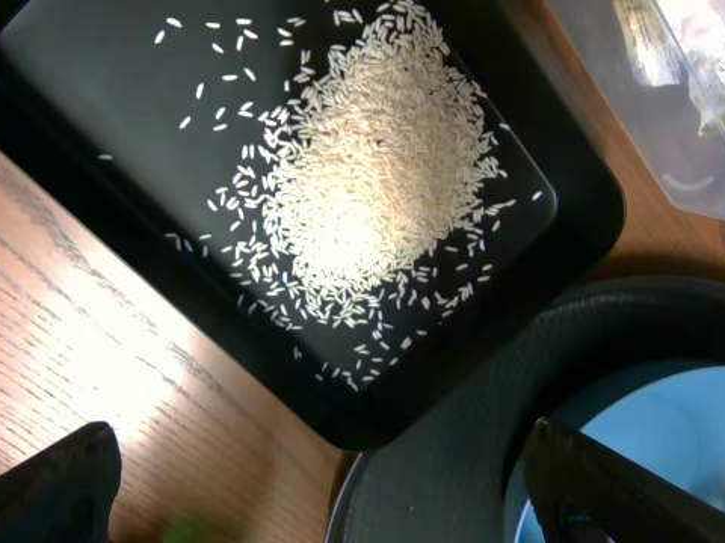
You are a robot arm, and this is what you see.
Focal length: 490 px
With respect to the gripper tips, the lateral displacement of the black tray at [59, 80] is 12 cm to the left.
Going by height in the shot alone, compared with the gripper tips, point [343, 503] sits lower.
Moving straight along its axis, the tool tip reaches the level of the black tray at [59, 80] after 17 cm.
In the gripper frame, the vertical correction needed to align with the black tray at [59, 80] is 5 cm up.
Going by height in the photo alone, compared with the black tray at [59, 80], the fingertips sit lower.
